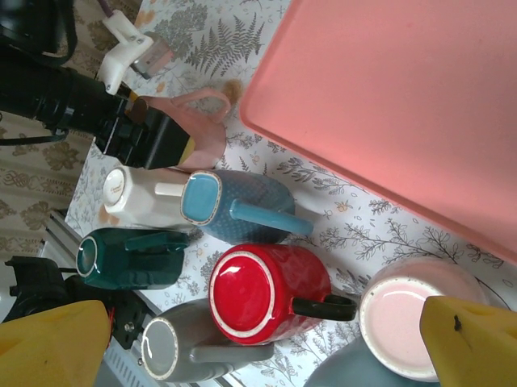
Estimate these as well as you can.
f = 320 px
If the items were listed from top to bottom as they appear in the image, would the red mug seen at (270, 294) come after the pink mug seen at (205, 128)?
yes
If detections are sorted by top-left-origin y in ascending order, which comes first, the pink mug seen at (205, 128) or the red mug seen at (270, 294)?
the pink mug
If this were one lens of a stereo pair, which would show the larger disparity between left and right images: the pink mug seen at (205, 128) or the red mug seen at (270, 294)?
the red mug
